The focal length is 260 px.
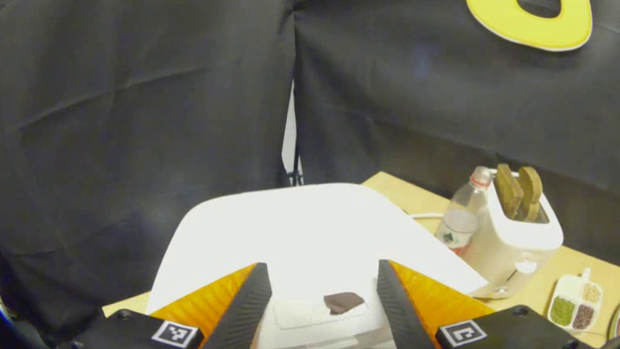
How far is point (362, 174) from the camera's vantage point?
781 mm

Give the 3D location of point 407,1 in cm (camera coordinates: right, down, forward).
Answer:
(22.0, -45.5, 43.4)

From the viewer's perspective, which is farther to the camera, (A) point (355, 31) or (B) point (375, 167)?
(B) point (375, 167)

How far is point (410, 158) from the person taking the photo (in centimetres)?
63.8

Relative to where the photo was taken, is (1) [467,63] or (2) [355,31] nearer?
(1) [467,63]

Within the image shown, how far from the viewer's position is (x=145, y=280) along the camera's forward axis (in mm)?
656

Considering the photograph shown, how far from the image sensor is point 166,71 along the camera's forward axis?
0.51m

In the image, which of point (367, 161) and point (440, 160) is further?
point (367, 161)

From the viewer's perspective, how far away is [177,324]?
7.2cm

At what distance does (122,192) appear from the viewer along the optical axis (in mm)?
544

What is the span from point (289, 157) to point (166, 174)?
441 millimetres

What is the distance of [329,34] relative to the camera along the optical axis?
62.0cm

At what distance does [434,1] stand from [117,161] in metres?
0.87

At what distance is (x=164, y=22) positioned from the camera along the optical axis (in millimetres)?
439

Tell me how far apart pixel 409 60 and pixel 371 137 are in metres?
0.27

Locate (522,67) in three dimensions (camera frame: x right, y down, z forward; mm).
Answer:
(433, -243, 344)

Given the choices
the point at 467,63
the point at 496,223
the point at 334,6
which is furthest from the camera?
the point at 334,6

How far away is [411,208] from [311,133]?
1.423 feet

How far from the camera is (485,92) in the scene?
1.413 feet

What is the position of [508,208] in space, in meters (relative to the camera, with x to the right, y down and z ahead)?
(0.323, 0.071, 0.325)

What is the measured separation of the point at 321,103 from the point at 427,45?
384mm

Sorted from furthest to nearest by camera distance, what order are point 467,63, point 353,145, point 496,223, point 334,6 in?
point 353,145, point 334,6, point 467,63, point 496,223

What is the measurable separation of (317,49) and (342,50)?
0.09 metres
